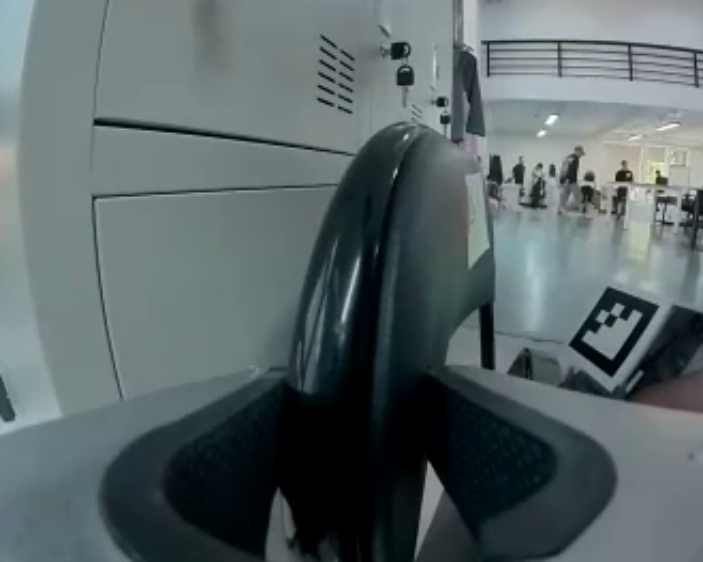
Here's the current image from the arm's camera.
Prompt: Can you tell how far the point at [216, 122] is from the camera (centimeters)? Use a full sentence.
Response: The point at [216, 122] has a depth from the camera of 14.8 centimeters.

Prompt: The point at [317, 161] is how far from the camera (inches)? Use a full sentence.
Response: Seen from the camera, the point at [317, 161] lies at a depth of 9.5 inches.

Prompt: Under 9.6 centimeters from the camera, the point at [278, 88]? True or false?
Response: false

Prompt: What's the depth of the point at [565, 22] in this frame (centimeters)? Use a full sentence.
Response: Measured from the camera, the point at [565, 22] is 439.9 centimeters away.

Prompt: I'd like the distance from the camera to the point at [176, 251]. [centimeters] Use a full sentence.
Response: The camera is separated from the point at [176, 251] by 14.7 centimeters.

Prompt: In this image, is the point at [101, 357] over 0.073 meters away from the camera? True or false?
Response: true

